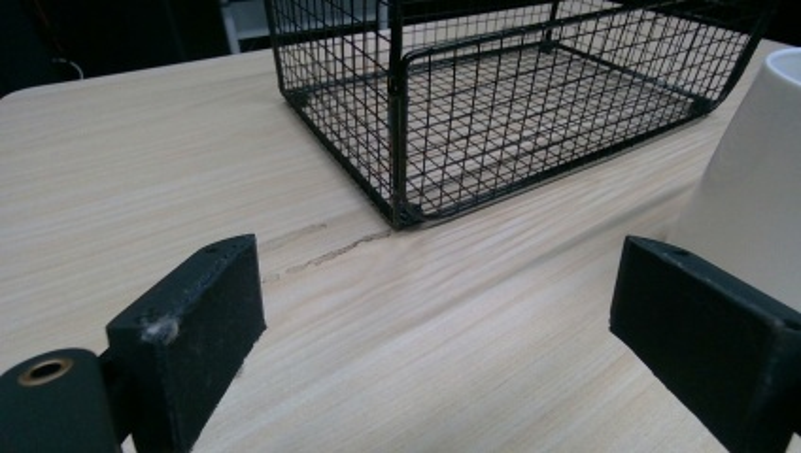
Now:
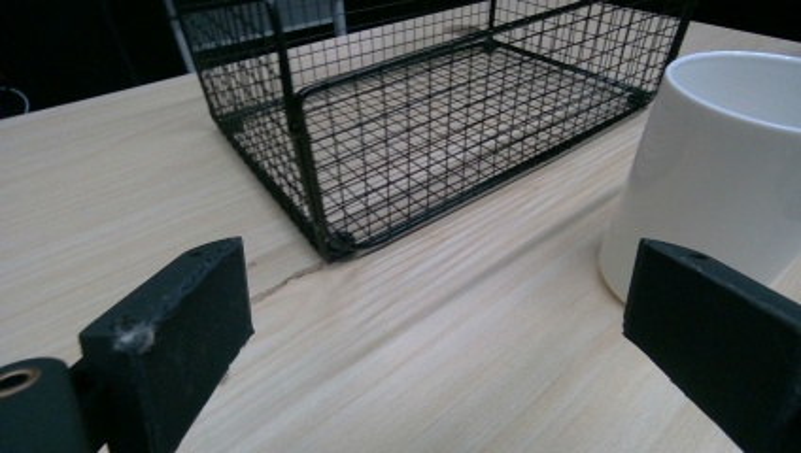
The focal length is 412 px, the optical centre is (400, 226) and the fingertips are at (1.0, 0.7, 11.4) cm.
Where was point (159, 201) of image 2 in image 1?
[231, 162]
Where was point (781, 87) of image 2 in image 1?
out of view
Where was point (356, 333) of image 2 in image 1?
[423, 296]
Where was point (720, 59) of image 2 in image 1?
out of view
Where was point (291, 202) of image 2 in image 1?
[359, 173]
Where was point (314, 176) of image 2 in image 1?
[403, 139]
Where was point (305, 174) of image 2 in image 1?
[394, 137]
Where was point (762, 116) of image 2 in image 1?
out of view
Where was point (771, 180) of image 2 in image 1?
out of view
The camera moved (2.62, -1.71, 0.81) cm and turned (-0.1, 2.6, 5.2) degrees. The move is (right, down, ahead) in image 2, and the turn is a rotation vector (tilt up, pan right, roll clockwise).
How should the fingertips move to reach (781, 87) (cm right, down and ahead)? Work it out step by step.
In image 1: out of view, so can't triangulate
Estimated depth ~ 16.5 cm
Right of the camera = (x - centre x) * depth / focal length = (781 - 400) * 16.5 / 412 = 15.3 cm
Down from the camera = (y - centre y) * depth / focal length = (87 - 226) * 16.5 / 412 = -5.6 cm
From the fingertips = (right, down, depth) - fingertips = (15.3, -5.6, 16.5) - (1.0, 0.7, 11.4) = (14.3, -6.3, 5.1) cm
Would closing now pinch that exact spot? no
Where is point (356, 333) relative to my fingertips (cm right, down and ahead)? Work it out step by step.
In image 1: (423, 296)
Lens distortion: small
Corrected for the turn = (423, 296) rotated by (0.1, -2.6, -5.2) degrees = (411, 294)
Disparity in x = 411 - 356 = 55 px
Pixels from centre = 411 - 400 = 11 px
Depth = (focal length * move right - pixels from centre * move ahead) / disparity = (412 * 2.62 - 11 * 0.81) / 55 = (1079.44 - 8.91) / 55 = 1070.53 / 55 = 19.5 cm
Right of the camera = (x - centre x) * depth / focal length = (356 - 400) * 19.5 / 412 = -2.1 cm
Down from the camera = (y - centre y) * depth / focal length = (333 - 226) * 19.5 / 412 = 5.1 cm
From the fingertips = (right, down, depth) - fingertips = (-2.1, 5.1, 19.5) - (1.0, 0.7, 11.4) = (-3.1, 4.4, 8.1) cm
Would closing now pinch that exact spot? no
